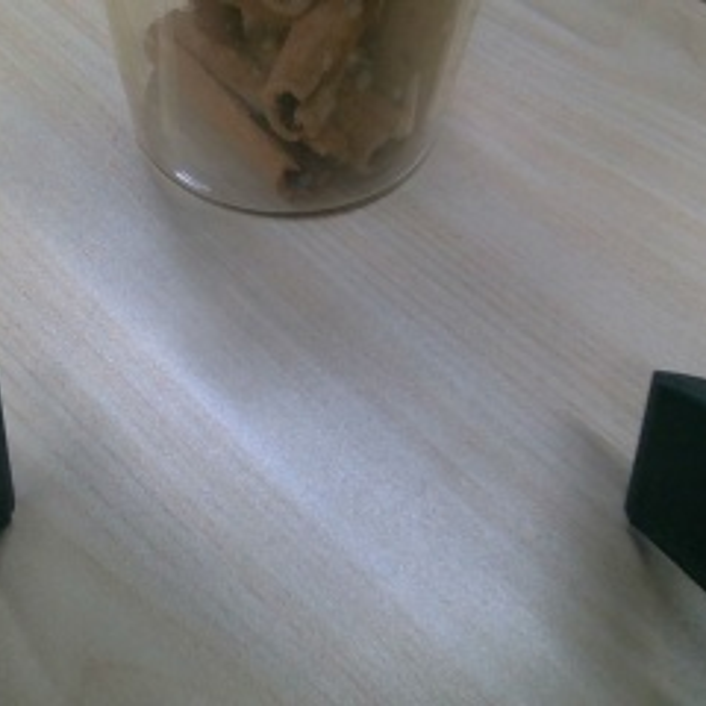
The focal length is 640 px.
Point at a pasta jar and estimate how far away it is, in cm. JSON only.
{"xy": [286, 89], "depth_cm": 9.8}
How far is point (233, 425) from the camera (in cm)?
10.2
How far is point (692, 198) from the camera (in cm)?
12.4
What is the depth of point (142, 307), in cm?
11.2
